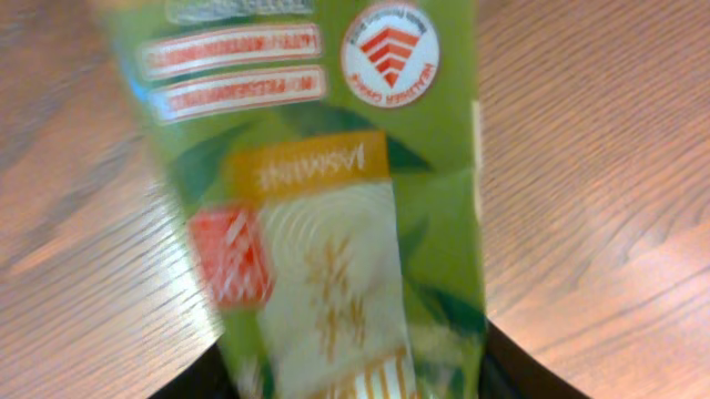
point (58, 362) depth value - 16 centimetres
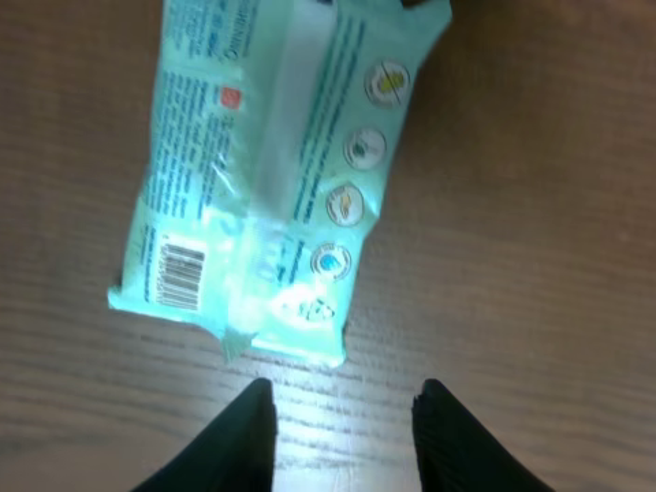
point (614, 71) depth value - 15 centimetres
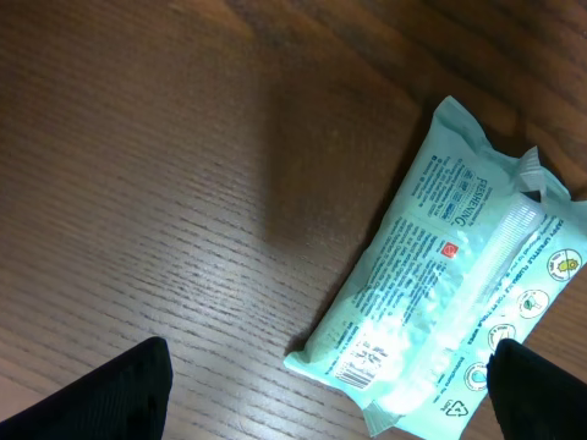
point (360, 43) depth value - 16 centimetres
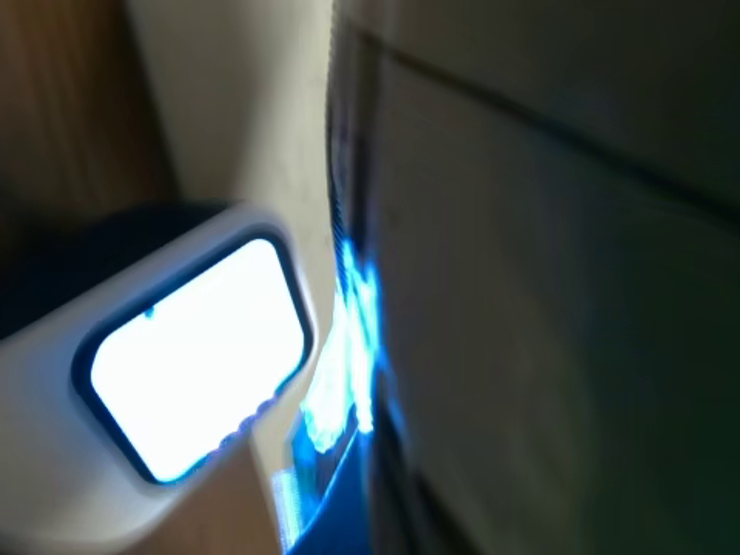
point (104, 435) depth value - 14 centimetres
